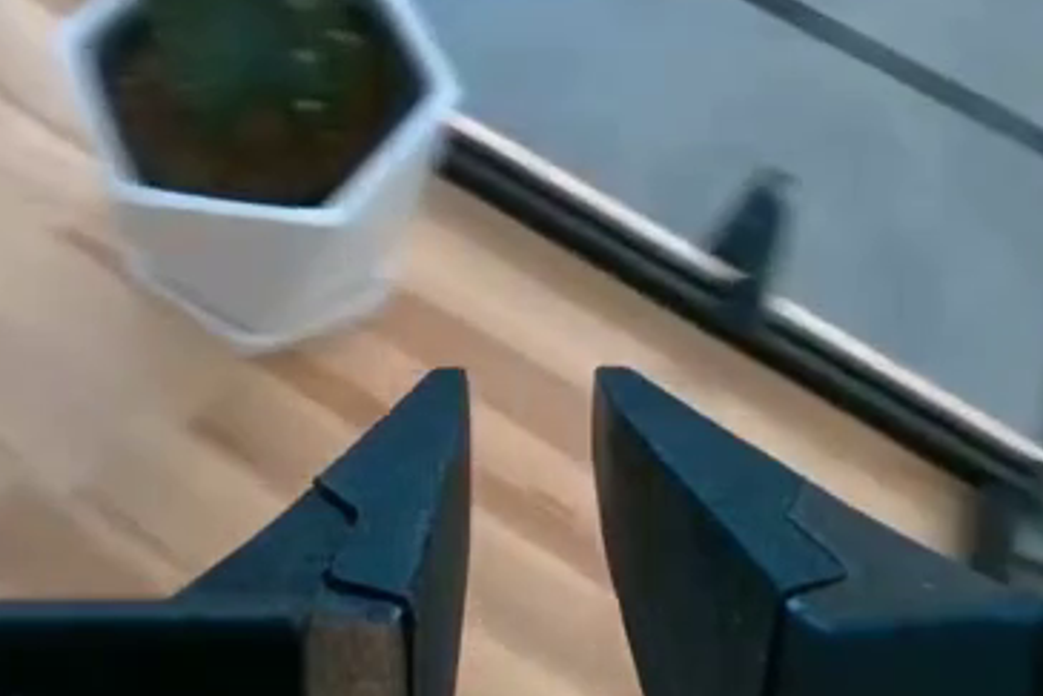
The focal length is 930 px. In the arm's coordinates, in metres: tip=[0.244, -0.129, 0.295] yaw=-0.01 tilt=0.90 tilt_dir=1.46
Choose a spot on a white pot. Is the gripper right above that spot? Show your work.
White pot: at (273, 270)
Spot straight below the gripper: (381, 676)
Gap right in the image ≈ -0.051 m
Gap up in the image ≈ 0.127 m
Image right, in the arm's axes = (cos(yaw), sin(yaw)) = (cos(-0.01), sin(-0.01)) = (1.000, -0.010)
Image up, in the arm's axes = (-sin(yaw), cos(yaw)) = (0.010, 1.000)
Move = gap right · image right + gap up · image up = -0.051 · (1.000, -0.010) + 0.127 · (0.010, 1.000) = (-0.050, 0.128) m
Goal = tip + move = (0.244, -0.129) + (-0.050, 0.128) = (0.194, -0.001) m
Length of the move = √((-0.050)² + 0.128²) = 0.137 m
Lined up (within 0.02 m)? 0.137 ≥ 0.02, so no
